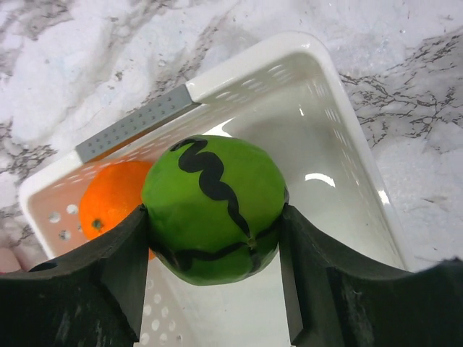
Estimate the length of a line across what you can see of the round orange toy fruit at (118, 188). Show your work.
True size ≈ 6.2 cm
Opposite edges: (81, 223), (148, 162)
Apparent size = √((148 − 81)² + (223 − 162)²) = 91 px
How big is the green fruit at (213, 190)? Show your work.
True size ≈ 7.0 cm
Opposite edges: (203, 135), (230, 282)
Apparent size = √((230 − 203)² + (282 − 135)²) = 149 px
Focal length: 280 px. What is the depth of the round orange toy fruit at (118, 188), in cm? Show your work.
Distance from the camera = focal length × true size ÷ apparent size = 280 × 6.2 ÷ 91 = 19.1 cm
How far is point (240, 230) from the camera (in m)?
0.12
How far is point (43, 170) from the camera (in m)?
0.17
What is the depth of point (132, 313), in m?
0.09
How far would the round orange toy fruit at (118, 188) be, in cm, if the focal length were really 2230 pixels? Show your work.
Distance from the camera = focal length × true size ÷ apparent size = 2230 × 6.2 ÷ 91 = 151.9 cm
